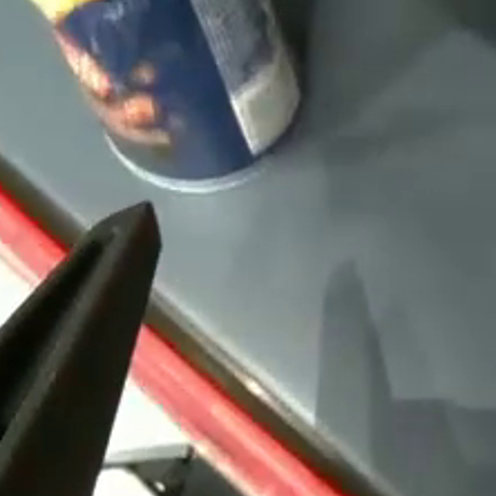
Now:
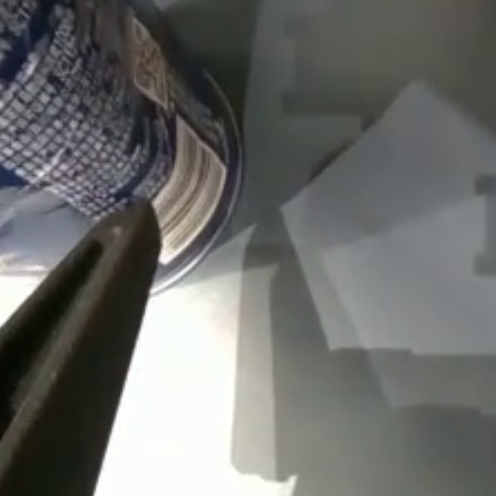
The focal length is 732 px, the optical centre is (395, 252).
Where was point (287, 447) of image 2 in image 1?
[308, 240]
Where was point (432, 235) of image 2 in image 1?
[414, 92]
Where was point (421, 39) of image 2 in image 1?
out of view
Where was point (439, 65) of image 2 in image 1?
out of view
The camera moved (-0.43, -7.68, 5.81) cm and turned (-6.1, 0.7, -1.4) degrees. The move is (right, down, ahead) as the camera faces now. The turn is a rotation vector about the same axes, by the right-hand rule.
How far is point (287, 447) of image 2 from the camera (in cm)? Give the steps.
In image 1: (308, 240)
Lens distortion: small
With the camera's turn undone = (308, 240) rotated by (6.1, -0.7, 1.4) degrees = (299, 159)
Parallax in y = 159 - 447 = -288 px
Pixels from centre = 159 - 252 = -93 px
Depth = (focal length * move down - pixels from centre * move ahead) / parallax = (732 * (-7.68) - (-93) * 5.81) / (-288) = (-5621.76 - (-540.33)) / (-288) = -5081.43 / (-288) = 17.6 cm
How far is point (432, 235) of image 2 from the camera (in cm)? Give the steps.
In image 1: (414, 92)
Lens distortion: small
With the camera's turn undone = (414, 92) rotated by (6.1, -0.7, 1.4) degrees = (410, 9)
Parallax in y = 9 - 235 = -226 px
Pixels from centre = 9 - 252 = -243 px
Depth = (focal length * move down - pixels from centre * move ahead) / parallax = (732 * (-7.68) - (-243) * 5.81) / (-226) = (-5621.76 - (-1411.83)) / (-226) = -4209.93 / (-226) = 18.6 cm
